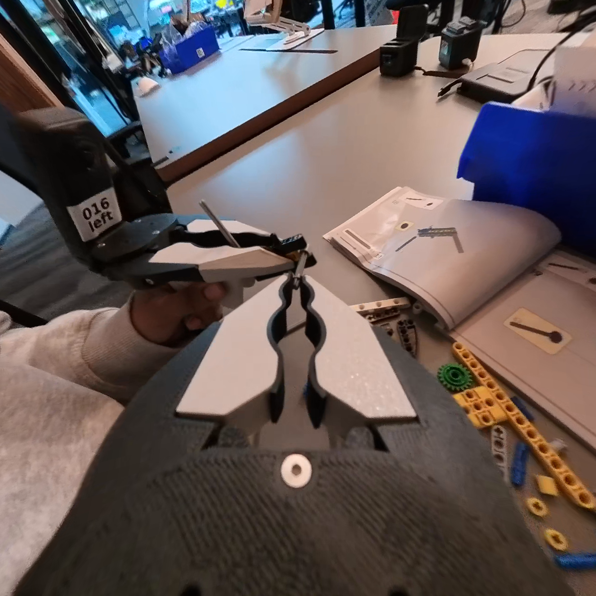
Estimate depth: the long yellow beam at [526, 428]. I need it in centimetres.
15.6
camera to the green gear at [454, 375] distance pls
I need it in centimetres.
18.7
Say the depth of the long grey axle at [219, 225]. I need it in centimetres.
17.7
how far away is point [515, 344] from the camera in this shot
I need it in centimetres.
18.7
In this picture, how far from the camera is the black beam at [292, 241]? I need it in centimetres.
16.9
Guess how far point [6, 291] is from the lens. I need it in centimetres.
218.7
